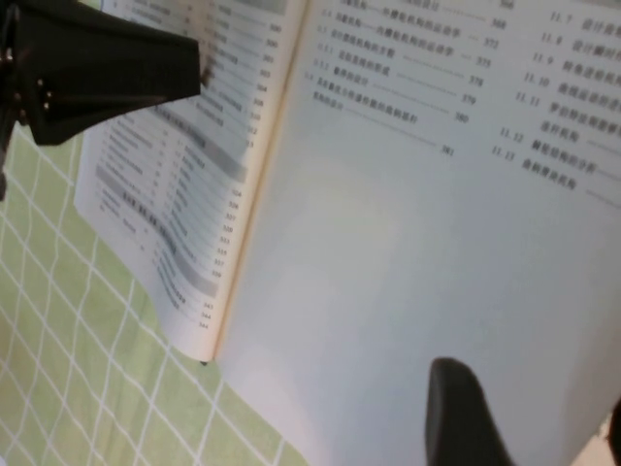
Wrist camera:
I'd like the distance from the camera to the page seen at 388,194.
(1) 8.1 inches
(2) 3.9 inches
Answer: (1)
Range to the surface at 150,250?
(1) 23.6 inches
(2) 12.7 inches
Answer: (2)
Range to the surface at 53,248?
(1) 2.6 inches
(2) 9.1 inches
(3) 4.8 inches
(4) 17.1 inches
Answer: (4)
Which one is closer to the lens, the surface at 117,280 or the surface at 608,79, in this image?
(1) the surface at 608,79
(2) the surface at 117,280
Answer: (1)
Check which of the surface at 244,370 and the surface at 565,42 is farther from the camera.
(1) the surface at 244,370
(2) the surface at 565,42
Answer: (1)
